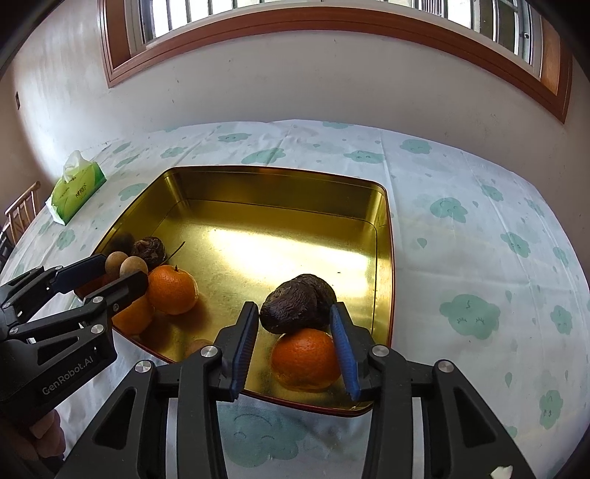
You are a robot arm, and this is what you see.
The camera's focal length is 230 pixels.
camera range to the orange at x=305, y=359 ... 10.5 cm.
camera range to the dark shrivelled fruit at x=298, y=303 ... 11.9 cm.
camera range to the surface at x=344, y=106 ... 46.6 cm.
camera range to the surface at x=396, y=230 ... 21.3 cm.
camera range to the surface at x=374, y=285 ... 17.5 cm.
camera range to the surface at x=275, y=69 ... 42.8 cm.
